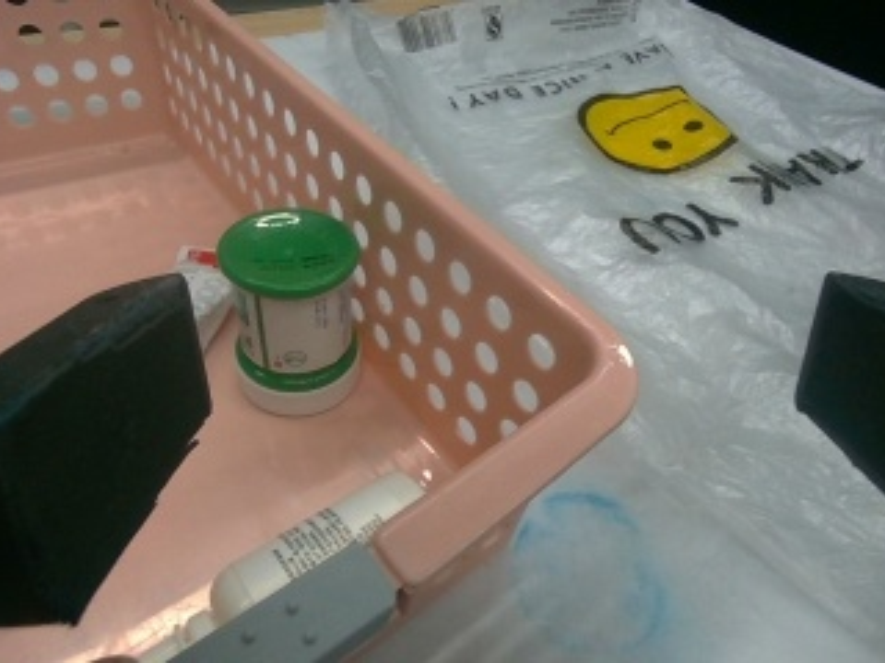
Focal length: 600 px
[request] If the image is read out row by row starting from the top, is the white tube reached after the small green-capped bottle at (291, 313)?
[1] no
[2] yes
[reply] [2]
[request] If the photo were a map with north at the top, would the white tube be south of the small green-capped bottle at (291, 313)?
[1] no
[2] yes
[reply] [2]
